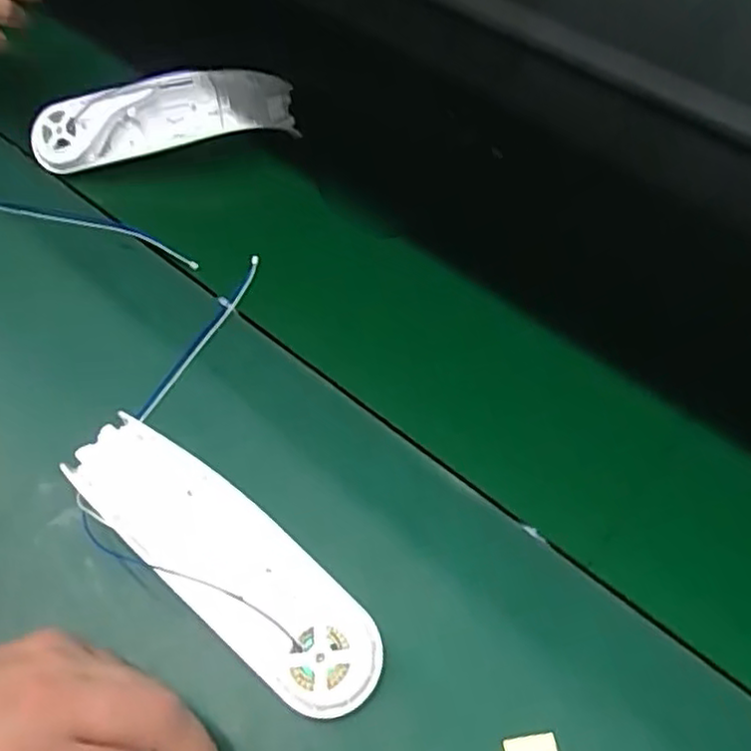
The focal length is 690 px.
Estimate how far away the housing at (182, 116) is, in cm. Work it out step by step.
Edges: (30, 137), (290, 94)
True size ≈ 20.4 cm
Apparent size = √((290 - 30)² + (137 - 94)²) = 264 px
Depth = focal length · true size / apparent size = 690 · 20.4 / 264 = 53.3 cm
